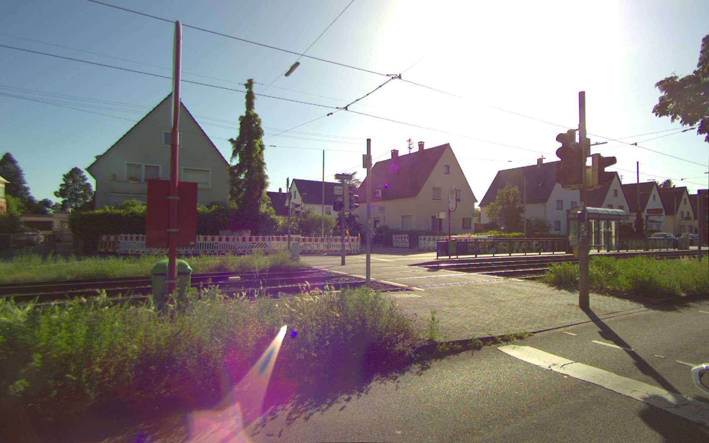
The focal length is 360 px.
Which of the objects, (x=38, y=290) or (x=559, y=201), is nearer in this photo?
(x=38, y=290)

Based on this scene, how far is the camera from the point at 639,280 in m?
8.00

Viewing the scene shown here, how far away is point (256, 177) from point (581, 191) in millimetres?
19988

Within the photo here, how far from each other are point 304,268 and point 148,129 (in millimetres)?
20134

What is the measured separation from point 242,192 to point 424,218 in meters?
21.7

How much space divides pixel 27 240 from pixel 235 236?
51.5 ft

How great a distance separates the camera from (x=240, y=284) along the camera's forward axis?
9607 mm

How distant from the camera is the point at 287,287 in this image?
29.0 feet

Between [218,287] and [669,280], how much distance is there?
1052cm

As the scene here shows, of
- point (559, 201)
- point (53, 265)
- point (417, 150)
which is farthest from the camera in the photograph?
point (559, 201)

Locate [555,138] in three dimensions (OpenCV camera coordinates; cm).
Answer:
(405, -169, 743)

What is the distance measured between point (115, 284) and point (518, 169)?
58711mm

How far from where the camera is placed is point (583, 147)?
287 inches

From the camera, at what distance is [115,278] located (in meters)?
10.1

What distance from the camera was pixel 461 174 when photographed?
42371 millimetres

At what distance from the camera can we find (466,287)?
27.5 ft

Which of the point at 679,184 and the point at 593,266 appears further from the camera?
the point at 679,184

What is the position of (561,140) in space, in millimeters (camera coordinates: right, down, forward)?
(4149, -1624, 7380)

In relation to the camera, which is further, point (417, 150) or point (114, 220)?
point (417, 150)

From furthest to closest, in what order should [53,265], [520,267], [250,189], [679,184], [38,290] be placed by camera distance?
[679,184] > [250,189] > [520,267] > [53,265] > [38,290]

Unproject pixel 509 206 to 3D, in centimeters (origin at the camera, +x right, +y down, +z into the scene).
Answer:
(2001, -218, 4774)

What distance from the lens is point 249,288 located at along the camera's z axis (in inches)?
326

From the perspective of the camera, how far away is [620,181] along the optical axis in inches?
2762
